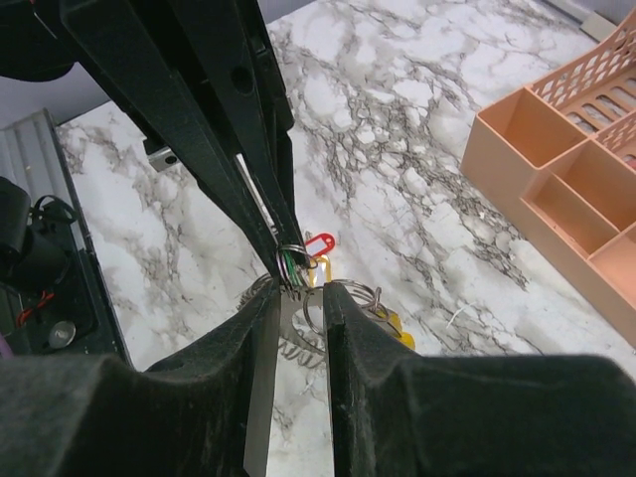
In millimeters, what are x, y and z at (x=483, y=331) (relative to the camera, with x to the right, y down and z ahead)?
(156, 87, 370)

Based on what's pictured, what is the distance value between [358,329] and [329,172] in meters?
0.395

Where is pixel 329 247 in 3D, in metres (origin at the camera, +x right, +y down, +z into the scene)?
(0.010, 0.008, 0.428)

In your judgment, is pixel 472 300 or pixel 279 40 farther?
pixel 279 40

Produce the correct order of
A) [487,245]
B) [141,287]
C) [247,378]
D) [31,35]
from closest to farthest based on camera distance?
1. [247,378]
2. [31,35]
3. [487,245]
4. [141,287]

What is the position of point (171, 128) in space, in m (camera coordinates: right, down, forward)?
(-0.054, -0.041, 0.142)

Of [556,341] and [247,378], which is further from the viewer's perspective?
[556,341]

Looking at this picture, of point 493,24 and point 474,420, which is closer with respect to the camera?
point 474,420

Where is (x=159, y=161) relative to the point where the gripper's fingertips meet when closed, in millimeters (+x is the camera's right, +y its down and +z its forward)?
(-75, -59, 51)

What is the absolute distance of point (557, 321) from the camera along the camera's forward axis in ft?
1.200

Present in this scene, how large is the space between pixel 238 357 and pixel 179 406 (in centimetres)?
3.1

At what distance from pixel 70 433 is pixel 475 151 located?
433 millimetres

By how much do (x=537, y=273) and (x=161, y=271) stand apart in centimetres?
40.1

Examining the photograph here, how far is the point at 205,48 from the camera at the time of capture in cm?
13.2

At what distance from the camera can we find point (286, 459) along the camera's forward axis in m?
0.342

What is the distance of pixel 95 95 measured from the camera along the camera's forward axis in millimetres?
628

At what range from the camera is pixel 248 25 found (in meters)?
0.167

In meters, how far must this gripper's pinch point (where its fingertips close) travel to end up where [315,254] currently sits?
0.274

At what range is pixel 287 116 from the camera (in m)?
0.202

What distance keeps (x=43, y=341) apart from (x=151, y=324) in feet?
0.391

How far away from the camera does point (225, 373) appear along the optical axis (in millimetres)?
67

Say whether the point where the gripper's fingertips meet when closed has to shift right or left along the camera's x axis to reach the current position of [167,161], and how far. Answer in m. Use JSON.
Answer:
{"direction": "left", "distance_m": 0.072}

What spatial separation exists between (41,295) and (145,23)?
0.424 meters

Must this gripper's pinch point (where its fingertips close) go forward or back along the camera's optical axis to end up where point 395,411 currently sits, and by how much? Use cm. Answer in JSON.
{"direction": "back", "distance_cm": 10.8}

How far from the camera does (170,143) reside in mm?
144

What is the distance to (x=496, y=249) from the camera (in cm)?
40.5

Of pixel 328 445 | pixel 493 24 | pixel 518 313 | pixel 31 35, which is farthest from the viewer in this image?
pixel 493 24
